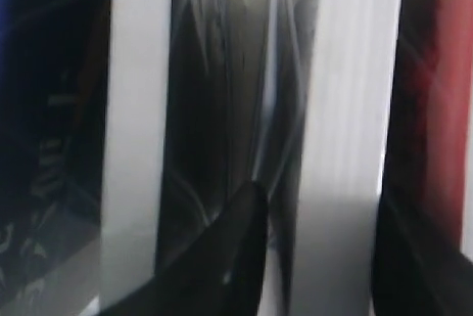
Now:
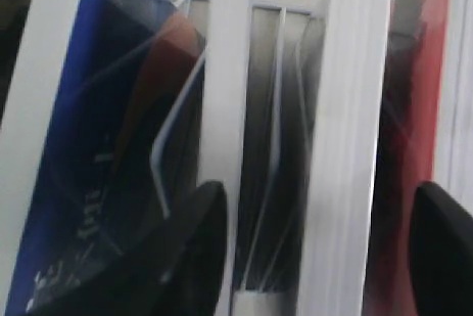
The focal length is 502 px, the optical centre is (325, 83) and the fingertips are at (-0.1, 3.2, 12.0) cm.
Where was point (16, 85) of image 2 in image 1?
out of view
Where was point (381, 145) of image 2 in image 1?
[396, 86]
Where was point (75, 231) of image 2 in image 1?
[28, 189]
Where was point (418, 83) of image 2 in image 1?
[448, 1]
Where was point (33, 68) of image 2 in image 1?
out of view
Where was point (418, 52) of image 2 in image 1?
out of view
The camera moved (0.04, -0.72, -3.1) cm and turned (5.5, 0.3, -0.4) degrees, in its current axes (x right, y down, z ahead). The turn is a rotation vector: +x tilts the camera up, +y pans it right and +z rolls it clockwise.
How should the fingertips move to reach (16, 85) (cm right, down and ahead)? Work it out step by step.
In image 1: out of view, so can't triangulate
Estimated depth ~ 13.0 cm
Right of the camera = (x - centre x) * depth / focal length = (16 - 325) * 13.0 / 502 = -8.0 cm
Down from the camera = (y - centre y) * depth / focal length = (85 - 83) * 13.0 / 502 = 0.1 cm
From the fingertips = (right, down, depth) - fingertips = (-8.0, 0.1, 13.0) - (-0.1, 3.2, 12.0) = (-7.9, -3.1, 1.0) cm
Would the fingertips close on that exact spot? no
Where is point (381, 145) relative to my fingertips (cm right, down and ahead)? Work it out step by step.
In image 1: (396, 86)
Lens distortion: small
Without the rotation = (396, 86) rotated by (-5.5, -0.3, 0.4) degrees = (393, 135)
Disparity in x = 393 - 381 = 12 px
Pixels from centre = 393 - 325 = 68 px
Depth = (focal length * move right - pixels from centre * move ahead) / disparity = (502 * 0.04 - 68 * (-3.1)) / 12 = (20.08 - (-210.8)) / 12 = 230.88 / 12 = 19.2 cm
Right of the camera = (x - centre x) * depth / focal length = (381 - 325) * 19.2 / 502 = 2.1 cm
Down from the camera = (y - centre y) * depth / focal length = (145 - 83) * 19.2 / 502 = 2.4 cm
From the fingertips = (right, down, depth) - fingertips = (2.1, 2.4, 19.2) - (-0.1, 3.2, 12.0) = (2.2, -0.8, 7.2) cm
Would the fingertips close on that exact spot? no
